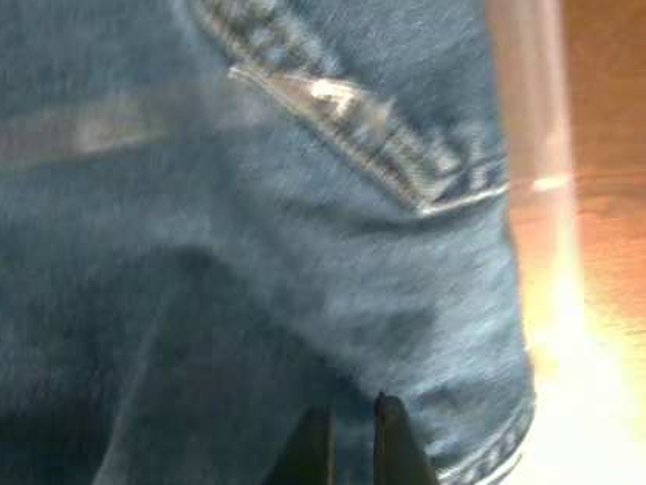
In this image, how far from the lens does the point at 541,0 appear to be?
239 millimetres

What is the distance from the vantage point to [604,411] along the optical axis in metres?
0.30

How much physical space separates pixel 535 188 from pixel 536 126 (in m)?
0.03

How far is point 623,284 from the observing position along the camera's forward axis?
28.1 cm

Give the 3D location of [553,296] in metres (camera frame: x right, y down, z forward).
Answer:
(0.129, 0.030, 0.277)

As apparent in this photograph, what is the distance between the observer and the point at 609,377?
0.964 ft

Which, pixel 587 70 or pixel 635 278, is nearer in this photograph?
pixel 587 70

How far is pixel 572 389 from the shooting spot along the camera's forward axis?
0.29 metres

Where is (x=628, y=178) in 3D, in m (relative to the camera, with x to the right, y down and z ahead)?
(0.164, -0.034, 0.266)

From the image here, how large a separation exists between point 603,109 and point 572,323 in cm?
11.8

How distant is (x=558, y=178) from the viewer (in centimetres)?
26.2

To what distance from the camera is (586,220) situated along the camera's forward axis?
0.883 feet

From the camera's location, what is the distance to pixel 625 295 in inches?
11.12

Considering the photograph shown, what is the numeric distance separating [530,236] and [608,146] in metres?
0.06

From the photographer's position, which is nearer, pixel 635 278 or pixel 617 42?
pixel 617 42

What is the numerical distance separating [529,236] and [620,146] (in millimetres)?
67

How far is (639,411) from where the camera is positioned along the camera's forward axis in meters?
0.30

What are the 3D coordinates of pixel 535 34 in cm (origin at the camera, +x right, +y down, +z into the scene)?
(10.3, -10.1, 24.2)

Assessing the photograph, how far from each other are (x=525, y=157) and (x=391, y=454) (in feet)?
0.72

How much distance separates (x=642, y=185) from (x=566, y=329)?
0.09 metres
